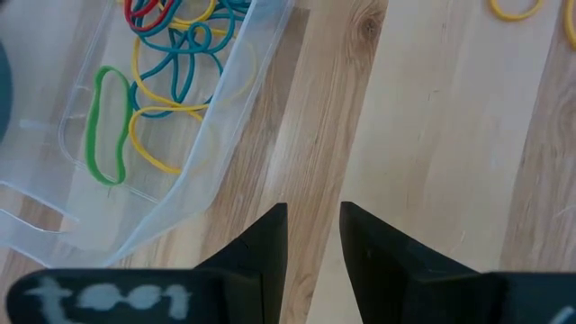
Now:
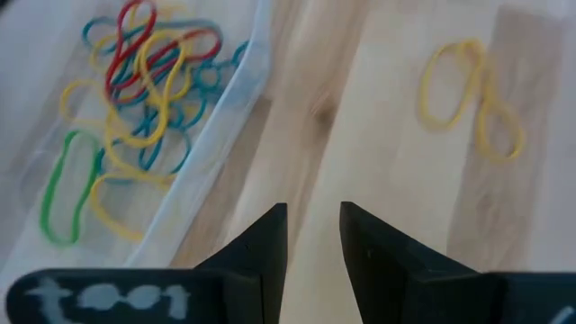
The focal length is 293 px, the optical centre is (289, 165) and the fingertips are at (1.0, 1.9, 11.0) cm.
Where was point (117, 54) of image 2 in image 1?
out of view
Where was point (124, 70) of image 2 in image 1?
out of view
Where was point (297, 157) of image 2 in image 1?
[341, 75]
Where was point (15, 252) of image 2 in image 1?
[70, 193]
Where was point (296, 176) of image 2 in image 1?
[341, 98]
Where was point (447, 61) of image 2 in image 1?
out of view
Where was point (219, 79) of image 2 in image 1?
out of view
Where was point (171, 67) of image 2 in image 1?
out of view
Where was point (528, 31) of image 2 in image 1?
out of view
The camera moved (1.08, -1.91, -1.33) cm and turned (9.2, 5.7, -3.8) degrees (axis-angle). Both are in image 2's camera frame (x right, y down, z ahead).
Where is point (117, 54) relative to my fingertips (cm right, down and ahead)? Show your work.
Match in image 1: out of view, so can't triangulate
Depth by eye ≈ 20.2 cm
Right of the camera ≈ -12.1 cm
Down from the camera ≈ -7.8 cm
From the fingertips = (right, down, depth) - fingertips = (-12.1, -7.8, 20.2) - (1.0, 1.9, 11.0) = (-13.1, -9.7, 9.2) cm
If I closed now, would that point be between the fingertips? no
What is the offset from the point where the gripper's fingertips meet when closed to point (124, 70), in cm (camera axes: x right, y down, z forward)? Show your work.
Match in image 1: out of view, so can't triangulate
Depth by eye ≈ 20.3 cm
Right of the camera ≈ -11.6 cm
Down from the camera ≈ -6.7 cm
From the fingertips = (right, down, depth) - fingertips = (-11.6, -6.7, 20.3) - (1.0, 1.9, 11.0) = (-12.6, -8.6, 9.3) cm
If I closed now, would that point be between the fingertips? no
